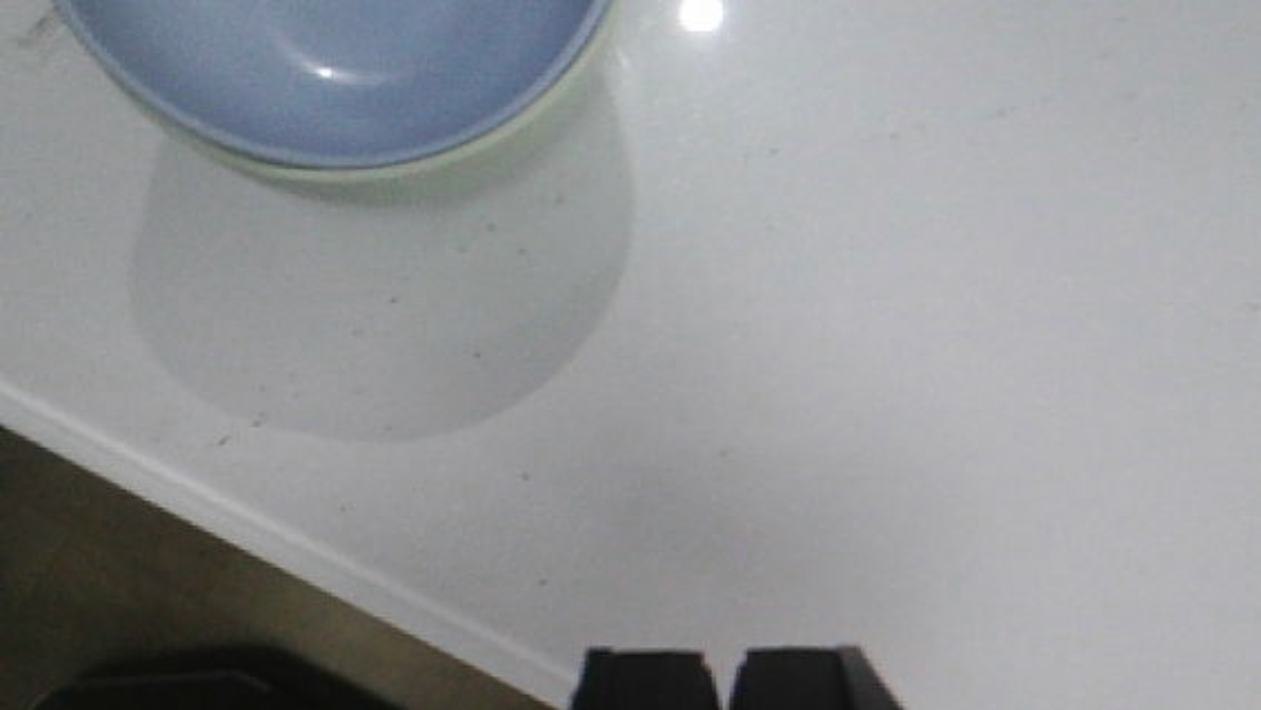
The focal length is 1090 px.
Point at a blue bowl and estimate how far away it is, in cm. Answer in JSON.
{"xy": [314, 50], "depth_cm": 30.7}
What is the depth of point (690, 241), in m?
0.31
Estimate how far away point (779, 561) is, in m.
0.30
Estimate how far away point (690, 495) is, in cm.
29.8
